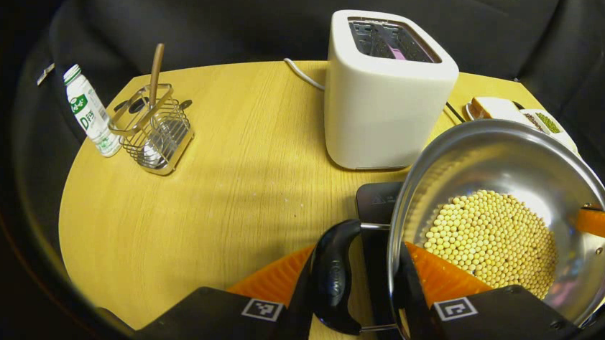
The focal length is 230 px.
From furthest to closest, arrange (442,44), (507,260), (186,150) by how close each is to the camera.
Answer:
(442,44)
(186,150)
(507,260)

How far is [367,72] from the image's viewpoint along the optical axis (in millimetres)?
160

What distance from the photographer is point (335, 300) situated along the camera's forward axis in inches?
3.67

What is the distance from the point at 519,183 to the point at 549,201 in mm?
53

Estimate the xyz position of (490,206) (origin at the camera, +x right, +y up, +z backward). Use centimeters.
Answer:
(17.5, -4.8, -16.8)

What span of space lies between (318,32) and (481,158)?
0.516 meters

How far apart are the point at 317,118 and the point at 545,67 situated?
2.884ft

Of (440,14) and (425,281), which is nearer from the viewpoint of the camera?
(425,281)

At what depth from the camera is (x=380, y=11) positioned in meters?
0.417

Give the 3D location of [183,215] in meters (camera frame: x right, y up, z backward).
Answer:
(-0.154, -0.067, -0.260)

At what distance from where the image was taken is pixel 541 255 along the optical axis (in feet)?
0.388

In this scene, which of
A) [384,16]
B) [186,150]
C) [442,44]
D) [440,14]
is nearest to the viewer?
[384,16]

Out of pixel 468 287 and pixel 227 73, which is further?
pixel 227 73

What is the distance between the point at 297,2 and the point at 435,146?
0.515 metres

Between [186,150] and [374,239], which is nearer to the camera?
[374,239]

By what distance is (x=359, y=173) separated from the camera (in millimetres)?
280

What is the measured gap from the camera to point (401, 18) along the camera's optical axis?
242mm

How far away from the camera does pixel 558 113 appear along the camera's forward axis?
1.391 ft

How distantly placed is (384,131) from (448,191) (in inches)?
3.60

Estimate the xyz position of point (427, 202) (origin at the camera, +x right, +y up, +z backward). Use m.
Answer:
(0.099, -0.033, -0.169)

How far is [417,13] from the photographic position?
408 mm

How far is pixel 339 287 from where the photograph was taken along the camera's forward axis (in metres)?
0.099

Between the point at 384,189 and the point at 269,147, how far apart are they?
17.4 centimetres
